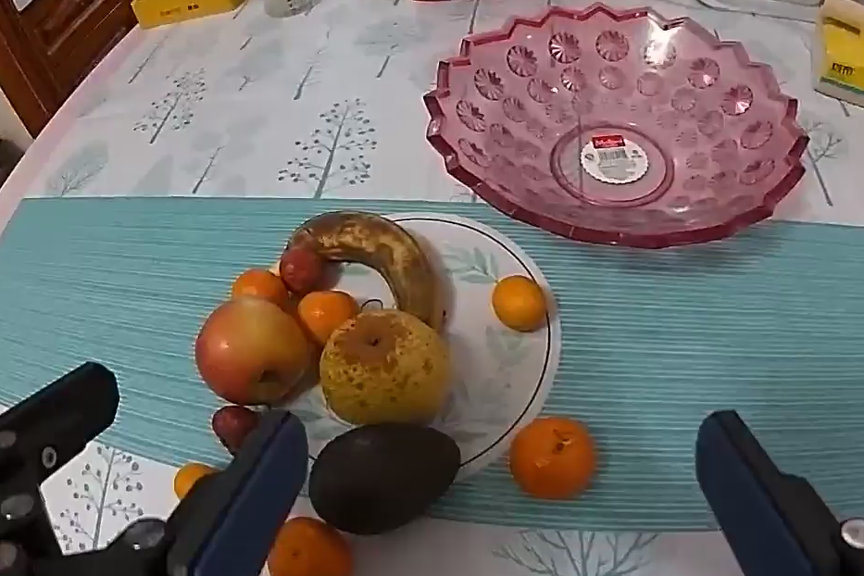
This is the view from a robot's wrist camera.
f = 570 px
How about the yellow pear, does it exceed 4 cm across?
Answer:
Yes.
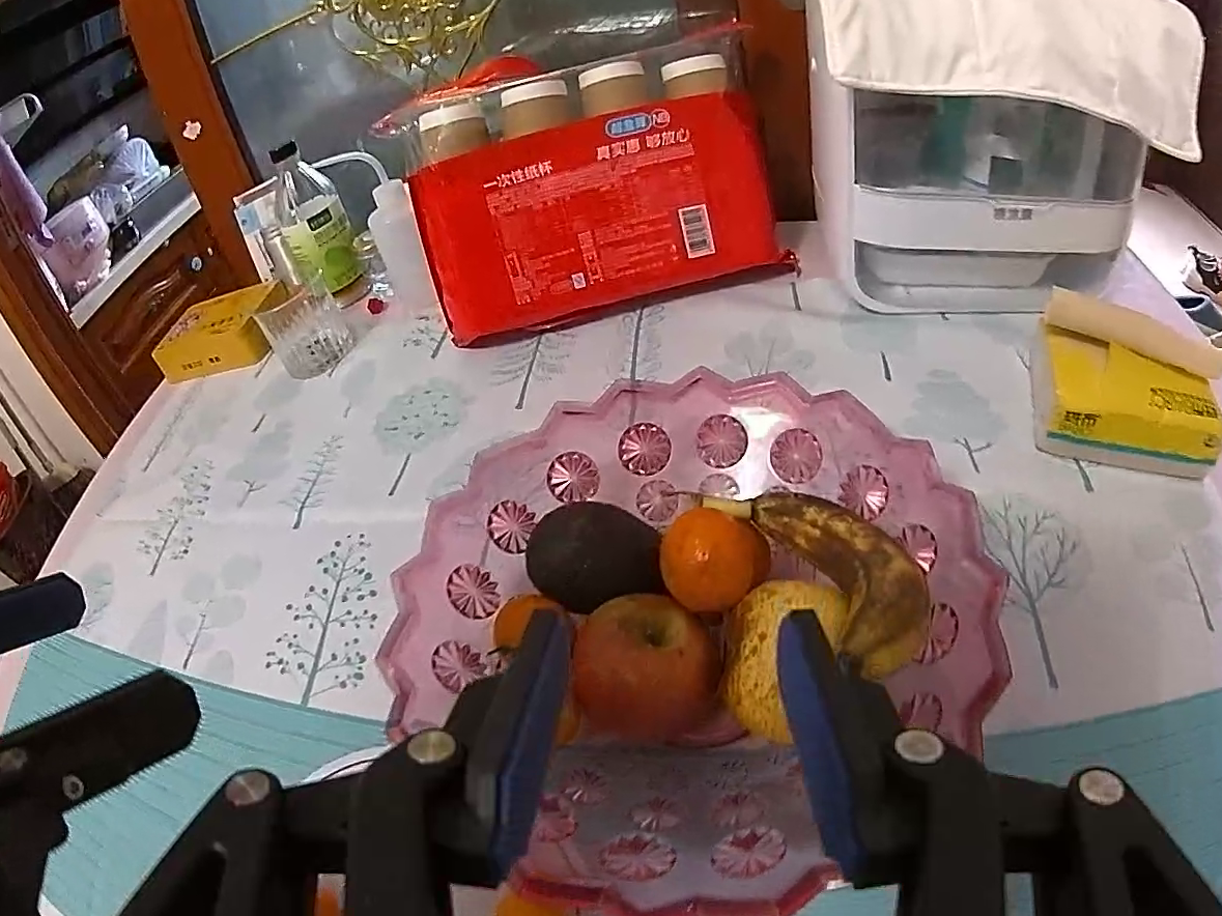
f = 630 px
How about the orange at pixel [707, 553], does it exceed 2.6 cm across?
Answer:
Yes.
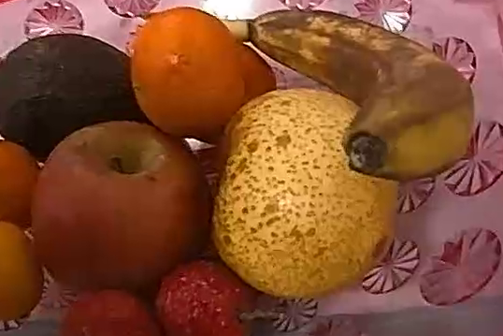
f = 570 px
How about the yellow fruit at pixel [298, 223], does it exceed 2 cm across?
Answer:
Yes.
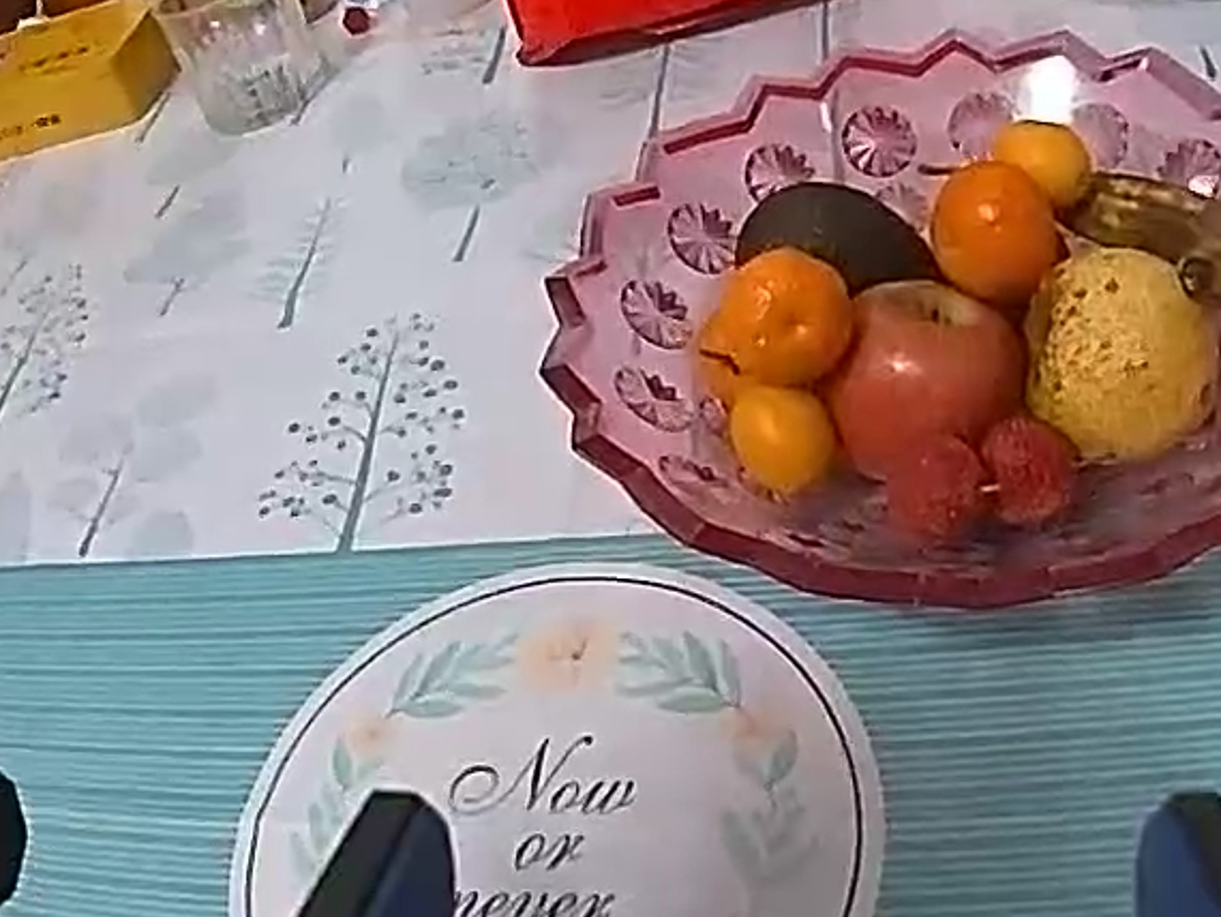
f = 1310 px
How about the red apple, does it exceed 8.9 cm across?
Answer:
No.
